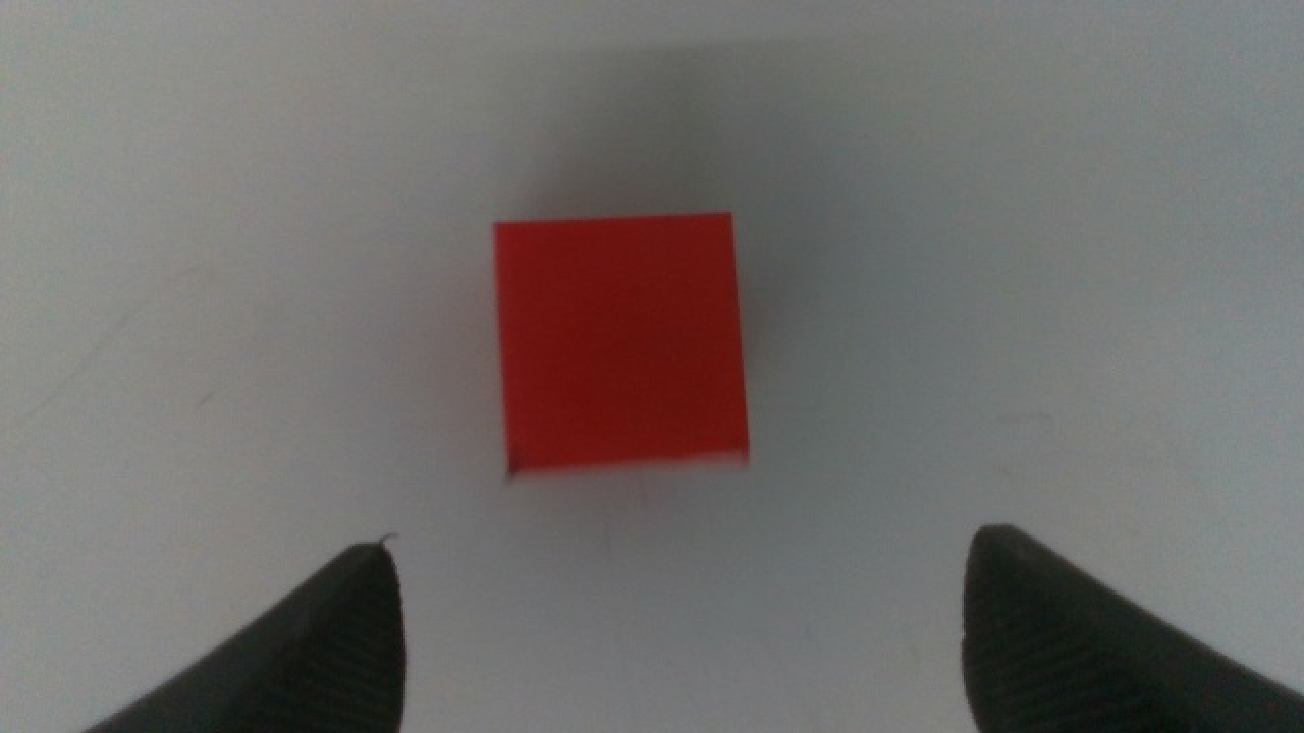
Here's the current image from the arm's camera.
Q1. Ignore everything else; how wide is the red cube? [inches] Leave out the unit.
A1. 2.0

